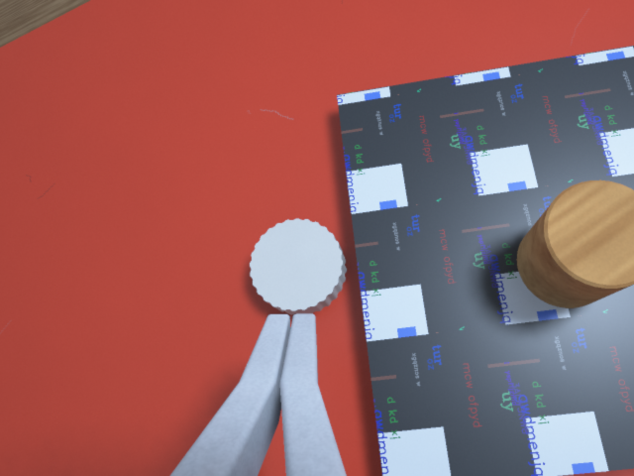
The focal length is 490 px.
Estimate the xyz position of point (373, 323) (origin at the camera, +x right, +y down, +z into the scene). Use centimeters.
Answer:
(2.1, 3.2, 18.1)

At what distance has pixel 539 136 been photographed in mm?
191

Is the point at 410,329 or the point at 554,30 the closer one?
the point at 410,329

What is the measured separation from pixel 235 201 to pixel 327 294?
0.210 ft

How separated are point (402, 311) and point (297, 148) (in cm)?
9.0

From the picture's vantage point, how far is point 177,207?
22.4 centimetres

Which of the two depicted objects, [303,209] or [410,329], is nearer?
[410,329]

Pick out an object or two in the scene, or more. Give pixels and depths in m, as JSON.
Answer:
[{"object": "book", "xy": [471, 303], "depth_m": 0.177}, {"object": "cap", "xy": [298, 267], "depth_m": 0.193}, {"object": "cylinder", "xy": [590, 244], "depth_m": 0.139}]

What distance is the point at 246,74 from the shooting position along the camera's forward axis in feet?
0.784

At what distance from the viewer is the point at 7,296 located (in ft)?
0.739

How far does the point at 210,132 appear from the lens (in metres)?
0.233

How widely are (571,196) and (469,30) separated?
0.118 metres

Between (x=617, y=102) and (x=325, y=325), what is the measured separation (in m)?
0.146

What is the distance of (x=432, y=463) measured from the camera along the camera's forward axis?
6.45 inches

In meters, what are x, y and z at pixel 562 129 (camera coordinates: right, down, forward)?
(0.097, -0.043, 0.190)

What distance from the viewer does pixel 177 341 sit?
8.10 inches

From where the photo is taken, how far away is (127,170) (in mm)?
234
